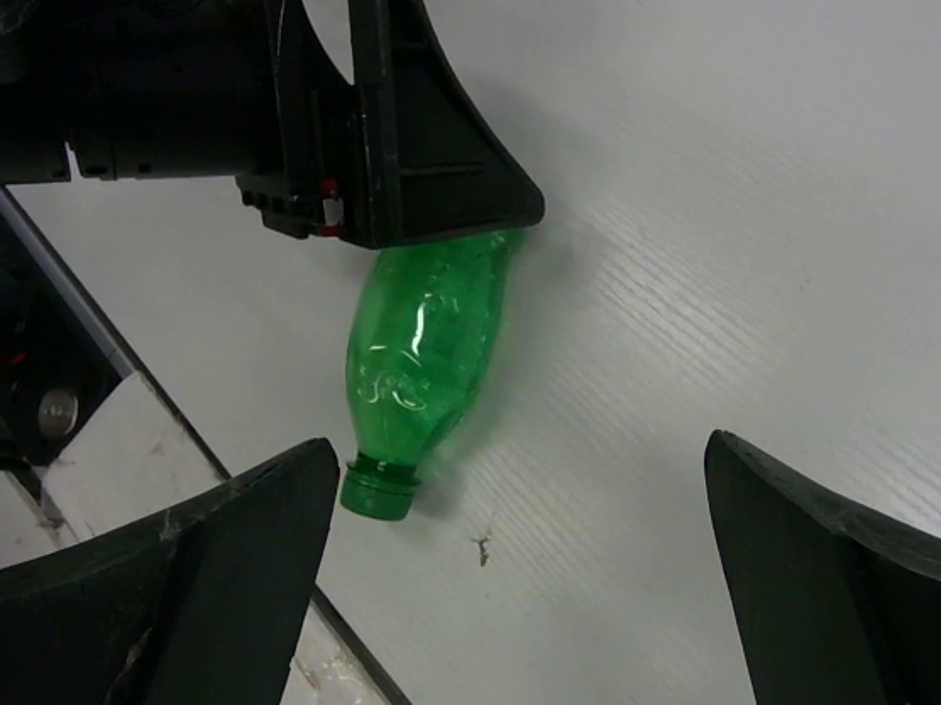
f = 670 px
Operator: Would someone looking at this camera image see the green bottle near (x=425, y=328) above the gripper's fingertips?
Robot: Yes.
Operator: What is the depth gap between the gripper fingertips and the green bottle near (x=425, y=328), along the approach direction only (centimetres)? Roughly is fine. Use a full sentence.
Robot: For the fingertips to be even with the green bottle near (x=425, y=328), the arm must advance 11 centimetres.
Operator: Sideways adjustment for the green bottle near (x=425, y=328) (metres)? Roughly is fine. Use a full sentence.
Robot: Relative to the jaws, the side-to-side position of the green bottle near (x=425, y=328) is 0.04 metres left.
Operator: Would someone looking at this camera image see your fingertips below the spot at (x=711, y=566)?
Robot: No.
